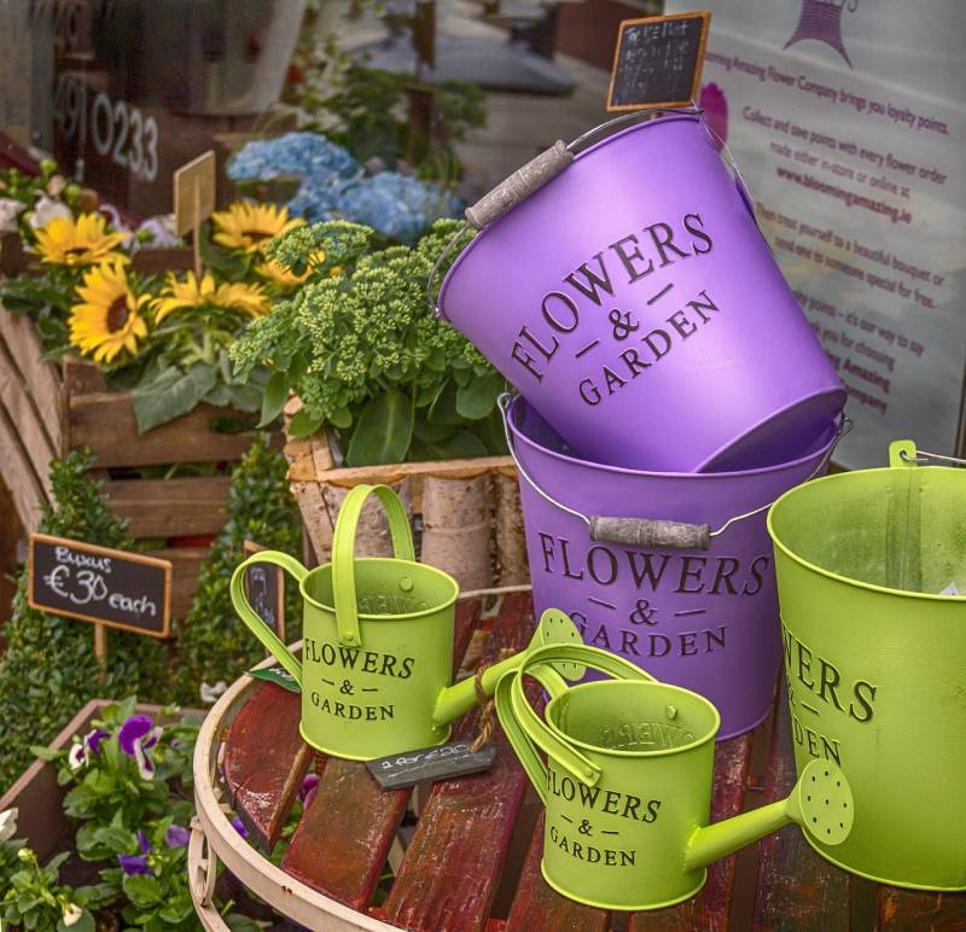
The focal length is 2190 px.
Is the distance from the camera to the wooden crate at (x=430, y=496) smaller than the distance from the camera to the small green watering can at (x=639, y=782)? No.
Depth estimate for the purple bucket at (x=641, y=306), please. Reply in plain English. The purple bucket at (x=641, y=306) sits about 1.73 m away.
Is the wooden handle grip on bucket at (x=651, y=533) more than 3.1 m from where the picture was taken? No.
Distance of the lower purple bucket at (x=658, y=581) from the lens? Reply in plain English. Looks like 1.74 m.
